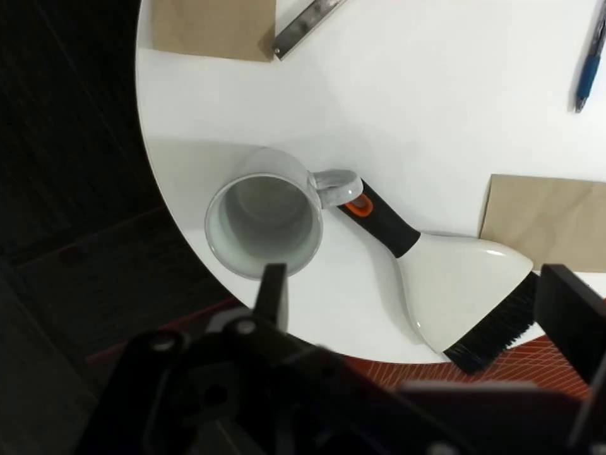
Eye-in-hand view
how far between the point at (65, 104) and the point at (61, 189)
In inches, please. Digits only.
8.5
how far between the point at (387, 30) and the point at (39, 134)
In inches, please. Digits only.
40.1
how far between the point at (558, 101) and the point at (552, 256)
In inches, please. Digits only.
6.9
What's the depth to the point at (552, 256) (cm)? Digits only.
52.2
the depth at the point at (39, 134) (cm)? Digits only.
115.0
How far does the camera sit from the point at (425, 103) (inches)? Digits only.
17.8
